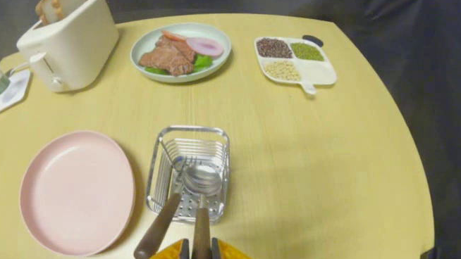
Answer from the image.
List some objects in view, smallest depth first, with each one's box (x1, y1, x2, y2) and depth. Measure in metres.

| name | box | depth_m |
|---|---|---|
| metal wire basket | [146, 125, 230, 224] | 0.275 |
| pink plate | [20, 131, 135, 256] | 0.316 |
| cooked meat | [139, 36, 195, 76] | 0.384 |
| white divided tray | [254, 37, 337, 96] | 0.392 |
| pink onion slice | [186, 37, 224, 57] | 0.436 |
| light green plate | [130, 23, 232, 84] | 0.455 |

